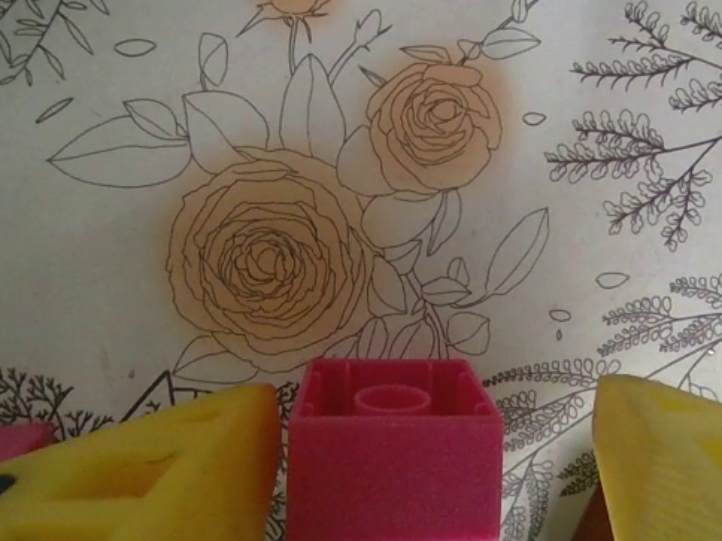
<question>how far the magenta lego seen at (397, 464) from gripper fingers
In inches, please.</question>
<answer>Roughly 0.6 inches.</answer>
